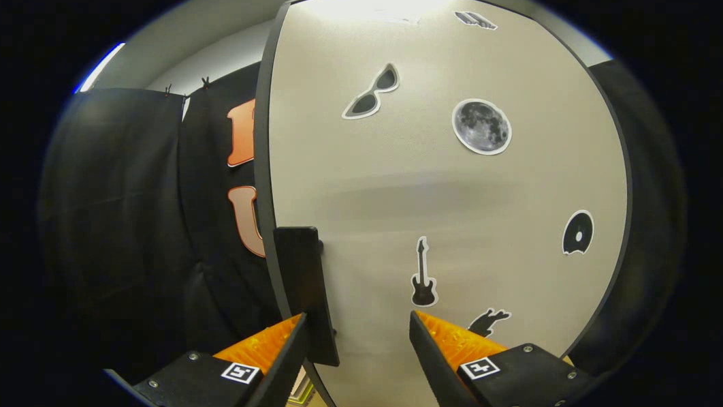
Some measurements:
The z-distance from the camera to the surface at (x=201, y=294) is 67.0 cm.
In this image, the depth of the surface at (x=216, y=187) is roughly 71.7 cm.
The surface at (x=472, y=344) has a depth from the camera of 8.1 cm.
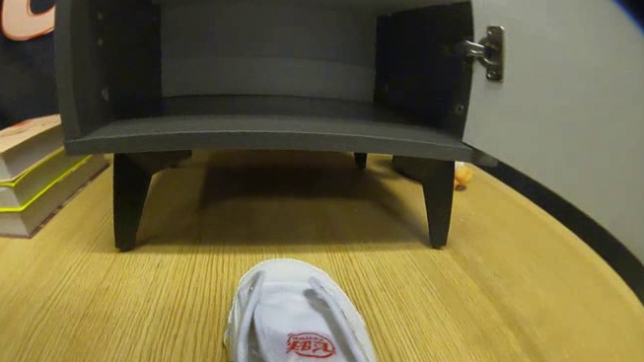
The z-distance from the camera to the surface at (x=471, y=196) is 52.0 cm.
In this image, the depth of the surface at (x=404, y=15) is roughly 37.0 cm.
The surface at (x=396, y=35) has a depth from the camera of 40.3 cm.
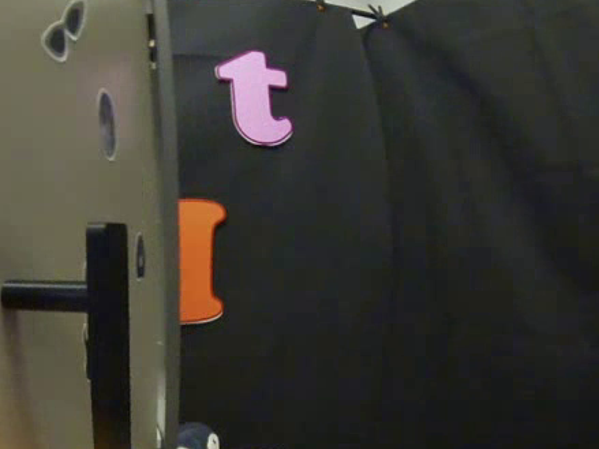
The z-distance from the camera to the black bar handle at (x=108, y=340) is 10.5 cm.
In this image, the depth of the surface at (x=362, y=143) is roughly 115.3 cm.
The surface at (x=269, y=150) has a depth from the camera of 105.1 cm.
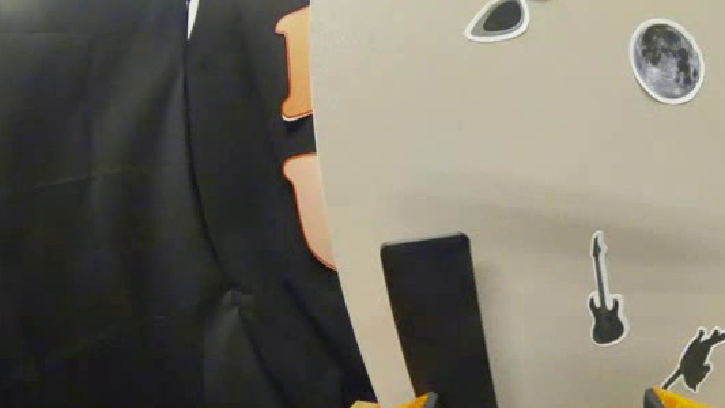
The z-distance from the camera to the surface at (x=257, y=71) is 97.5 cm.
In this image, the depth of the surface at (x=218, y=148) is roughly 101.8 cm.
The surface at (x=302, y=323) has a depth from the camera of 103.0 cm.
